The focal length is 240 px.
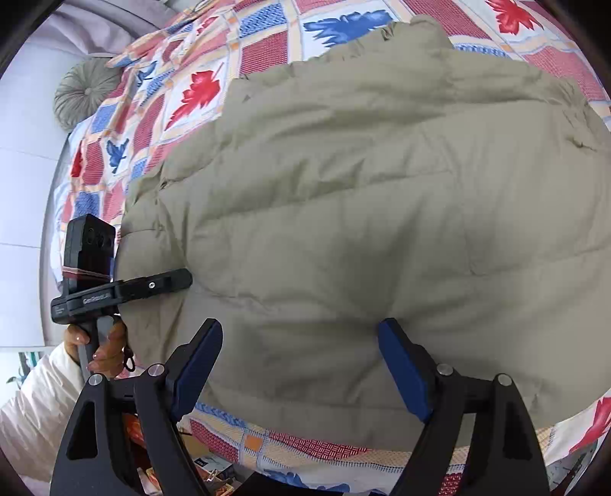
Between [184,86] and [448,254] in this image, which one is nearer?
[448,254]

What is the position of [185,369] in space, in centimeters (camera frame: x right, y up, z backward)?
(-4.2, -4.0, -7.3)

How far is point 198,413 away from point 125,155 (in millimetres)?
566

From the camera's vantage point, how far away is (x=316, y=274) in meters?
0.137

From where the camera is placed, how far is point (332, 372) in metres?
0.135

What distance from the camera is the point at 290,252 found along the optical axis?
14.4 cm

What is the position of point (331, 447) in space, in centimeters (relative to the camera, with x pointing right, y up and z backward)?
(2.7, -15.4, -14.7)

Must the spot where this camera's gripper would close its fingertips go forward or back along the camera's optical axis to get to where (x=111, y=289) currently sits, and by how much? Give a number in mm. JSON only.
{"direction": "forward", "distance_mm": 24}

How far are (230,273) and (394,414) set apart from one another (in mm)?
150

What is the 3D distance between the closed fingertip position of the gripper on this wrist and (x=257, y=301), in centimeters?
4.2

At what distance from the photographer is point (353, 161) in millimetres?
128

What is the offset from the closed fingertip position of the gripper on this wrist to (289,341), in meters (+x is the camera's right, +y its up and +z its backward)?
(-0.007, -0.015, -0.016)

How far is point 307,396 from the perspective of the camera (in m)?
0.144

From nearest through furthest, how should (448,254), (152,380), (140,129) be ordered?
1. (152,380)
2. (448,254)
3. (140,129)

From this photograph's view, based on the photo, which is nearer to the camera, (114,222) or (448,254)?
(448,254)

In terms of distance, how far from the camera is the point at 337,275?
5.22 inches

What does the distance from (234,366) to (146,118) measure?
0.553 m

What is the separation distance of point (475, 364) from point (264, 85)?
0.303 m

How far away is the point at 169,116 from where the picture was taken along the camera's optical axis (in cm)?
34.6

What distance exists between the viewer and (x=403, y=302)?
121 millimetres

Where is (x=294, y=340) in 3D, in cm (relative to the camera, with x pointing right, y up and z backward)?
(-0.3, -5.1, -14.4)

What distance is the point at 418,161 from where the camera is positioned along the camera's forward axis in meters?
0.112

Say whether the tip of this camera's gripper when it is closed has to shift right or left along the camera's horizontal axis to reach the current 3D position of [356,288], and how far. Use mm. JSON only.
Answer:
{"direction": "right", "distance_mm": 31}

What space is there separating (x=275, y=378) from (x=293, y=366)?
2.0cm

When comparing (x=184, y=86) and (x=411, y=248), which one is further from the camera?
(x=184, y=86)

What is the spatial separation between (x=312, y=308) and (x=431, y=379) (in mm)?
84

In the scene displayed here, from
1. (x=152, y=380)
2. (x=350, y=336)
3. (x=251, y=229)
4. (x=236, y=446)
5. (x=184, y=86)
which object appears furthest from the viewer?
(x=184, y=86)
